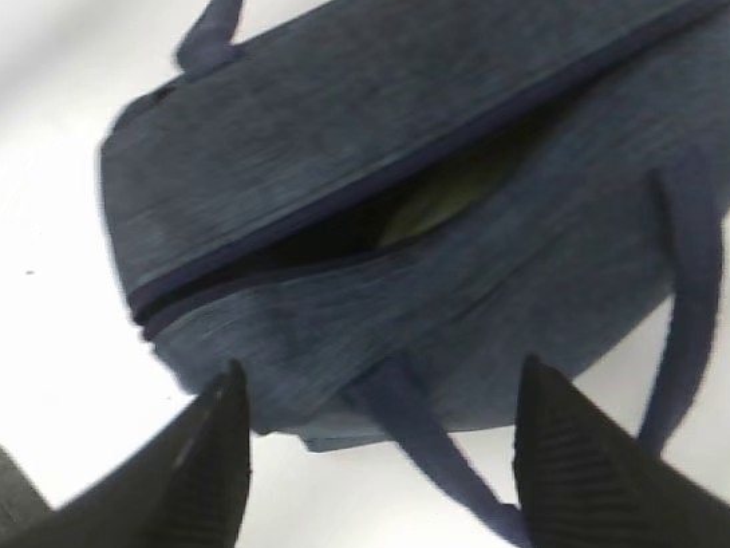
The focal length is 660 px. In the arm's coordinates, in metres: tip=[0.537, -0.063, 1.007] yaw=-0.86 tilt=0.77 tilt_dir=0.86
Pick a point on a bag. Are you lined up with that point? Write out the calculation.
Bag: pixel (359, 152)
Spot straight below the gripper: (414, 443)
Offset right in the picture ≈ -0.012 m
Offset up in the picture ≈ 0.083 m
Picture right, in the arm's axes = (cos(yaw), sin(yaw)) = (cos(-0.86), sin(-0.86)) = (0.652, -0.758)
Picture up, in the arm's axes = (-sin(yaw), cos(yaw)) = (0.758, 0.652)
Move = offset right × picture right + offset up × picture up = -0.012 × (0.652, -0.758) + 0.083 × (0.758, 0.652) = (0.055, 0.063) m
Target = tip + move = (0.537, -0.063) + (0.055, 0.063) = (0.592, 0.000) m
Length of the move = √(0.055² + 0.063²) = 0.084 m
Lined up (within 0.02 m)? 0.084 ≥ 0.02, so no
